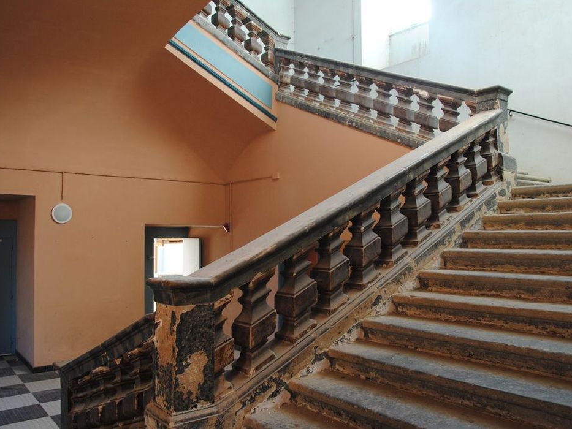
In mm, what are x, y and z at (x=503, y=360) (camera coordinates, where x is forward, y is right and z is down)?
(2037, 972, 653)

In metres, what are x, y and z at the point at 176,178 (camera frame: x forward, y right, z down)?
(7.09, -1.71, -0.56)

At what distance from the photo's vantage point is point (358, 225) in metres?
2.65

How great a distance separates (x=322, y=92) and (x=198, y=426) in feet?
15.8

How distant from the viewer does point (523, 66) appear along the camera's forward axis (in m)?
6.31

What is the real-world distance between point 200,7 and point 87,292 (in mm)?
4074

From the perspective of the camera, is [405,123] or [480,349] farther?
[405,123]

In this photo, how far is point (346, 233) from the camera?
5435 millimetres

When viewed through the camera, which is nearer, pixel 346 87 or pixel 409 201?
pixel 409 201

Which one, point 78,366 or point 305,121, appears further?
point 305,121

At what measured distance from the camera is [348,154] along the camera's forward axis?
5556mm

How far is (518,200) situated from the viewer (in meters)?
3.58

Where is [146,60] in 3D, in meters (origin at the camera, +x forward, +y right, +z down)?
(5.61, -1.71, -1.90)

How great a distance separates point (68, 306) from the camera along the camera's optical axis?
20.3 feet

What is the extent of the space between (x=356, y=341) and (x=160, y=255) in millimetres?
6329

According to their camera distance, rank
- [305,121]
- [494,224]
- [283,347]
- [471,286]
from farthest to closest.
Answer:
[305,121] > [494,224] > [471,286] > [283,347]

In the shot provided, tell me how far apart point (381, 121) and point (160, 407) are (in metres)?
4.19

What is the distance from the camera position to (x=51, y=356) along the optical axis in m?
6.06

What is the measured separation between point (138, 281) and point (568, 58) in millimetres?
6635

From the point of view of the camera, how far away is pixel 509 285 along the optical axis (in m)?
2.53

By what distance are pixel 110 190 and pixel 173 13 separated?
2.83 metres

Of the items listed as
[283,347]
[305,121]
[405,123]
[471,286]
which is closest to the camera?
[283,347]

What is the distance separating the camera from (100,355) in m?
2.75
